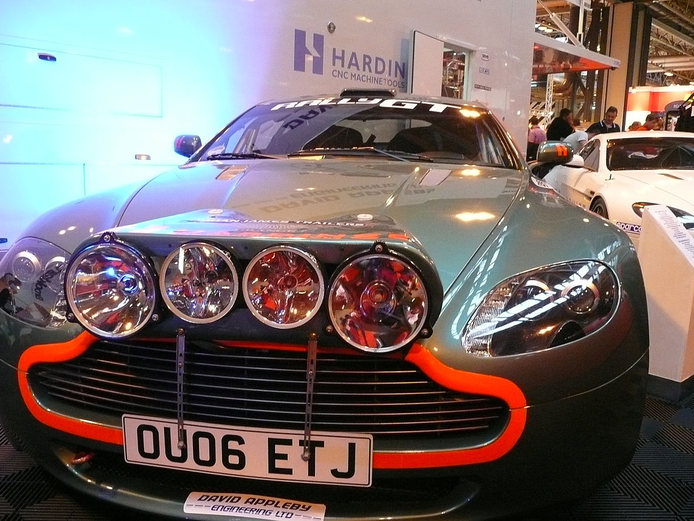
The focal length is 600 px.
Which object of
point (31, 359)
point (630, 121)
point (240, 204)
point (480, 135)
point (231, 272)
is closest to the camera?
point (231, 272)

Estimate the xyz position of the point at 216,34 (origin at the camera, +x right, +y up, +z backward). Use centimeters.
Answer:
(-96, 166, -437)

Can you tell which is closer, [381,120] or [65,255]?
[65,255]

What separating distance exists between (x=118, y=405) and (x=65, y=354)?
156 millimetres

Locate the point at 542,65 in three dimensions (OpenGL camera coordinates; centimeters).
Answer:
(333, 331, -1019)

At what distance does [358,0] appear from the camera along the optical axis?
5245 millimetres

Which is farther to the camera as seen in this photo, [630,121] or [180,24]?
[630,121]

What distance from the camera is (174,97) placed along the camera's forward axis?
4236 millimetres

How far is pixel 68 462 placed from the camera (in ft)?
4.27

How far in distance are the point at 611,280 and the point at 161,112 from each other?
11.8ft

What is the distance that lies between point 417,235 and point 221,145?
4.83 feet

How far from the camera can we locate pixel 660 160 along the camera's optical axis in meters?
4.92

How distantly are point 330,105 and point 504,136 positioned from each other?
2.44 ft

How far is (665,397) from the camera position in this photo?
93.7 inches

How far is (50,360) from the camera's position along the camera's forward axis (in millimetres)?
1266

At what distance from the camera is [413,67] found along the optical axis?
5810 mm

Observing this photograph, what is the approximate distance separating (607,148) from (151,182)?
4.37 m

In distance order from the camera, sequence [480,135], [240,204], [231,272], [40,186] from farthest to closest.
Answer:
1. [40,186]
2. [480,135]
3. [240,204]
4. [231,272]

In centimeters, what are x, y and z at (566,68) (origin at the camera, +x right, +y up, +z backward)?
(389, 340, -1064)

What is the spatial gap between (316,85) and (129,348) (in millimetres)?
4254

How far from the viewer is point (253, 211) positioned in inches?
57.5

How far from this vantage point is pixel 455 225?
1439 mm

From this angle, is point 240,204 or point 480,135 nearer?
point 240,204
